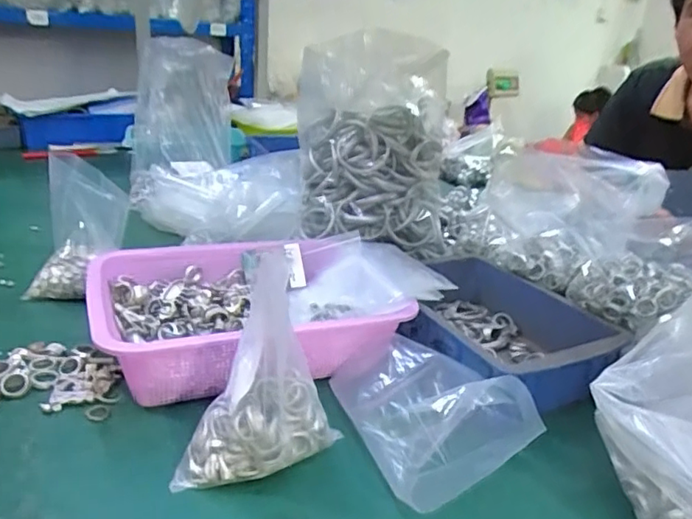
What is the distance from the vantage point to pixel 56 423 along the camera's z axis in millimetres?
473

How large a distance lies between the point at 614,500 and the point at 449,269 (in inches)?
13.22

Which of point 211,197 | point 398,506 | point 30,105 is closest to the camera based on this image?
point 398,506

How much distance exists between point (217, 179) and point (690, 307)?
0.759 m

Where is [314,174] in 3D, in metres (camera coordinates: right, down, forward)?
(-0.044, -0.117, 0.779)

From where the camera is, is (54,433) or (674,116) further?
(674,116)

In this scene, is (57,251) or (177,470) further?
(57,251)

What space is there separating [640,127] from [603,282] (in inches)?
30.88

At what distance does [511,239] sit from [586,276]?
118 mm

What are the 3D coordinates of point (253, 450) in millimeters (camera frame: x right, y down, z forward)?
(-67, 137, 408)

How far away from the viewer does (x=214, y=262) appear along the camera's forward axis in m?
0.656

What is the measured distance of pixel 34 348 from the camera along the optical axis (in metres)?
0.564

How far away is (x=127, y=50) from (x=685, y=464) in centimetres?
213.9

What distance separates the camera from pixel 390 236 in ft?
2.510

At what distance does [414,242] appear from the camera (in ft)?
2.568

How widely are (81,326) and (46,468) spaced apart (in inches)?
8.42

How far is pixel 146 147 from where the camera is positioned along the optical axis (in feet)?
3.848

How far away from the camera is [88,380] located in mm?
526

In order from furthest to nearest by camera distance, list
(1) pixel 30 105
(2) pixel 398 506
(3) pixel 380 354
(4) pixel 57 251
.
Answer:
(1) pixel 30 105 > (4) pixel 57 251 > (3) pixel 380 354 > (2) pixel 398 506

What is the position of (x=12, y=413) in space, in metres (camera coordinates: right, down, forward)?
(-0.282, 0.130, 0.481)

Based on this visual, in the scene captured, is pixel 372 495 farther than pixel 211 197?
No

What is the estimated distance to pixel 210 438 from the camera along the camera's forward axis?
1.391ft

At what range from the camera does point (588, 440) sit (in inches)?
20.17
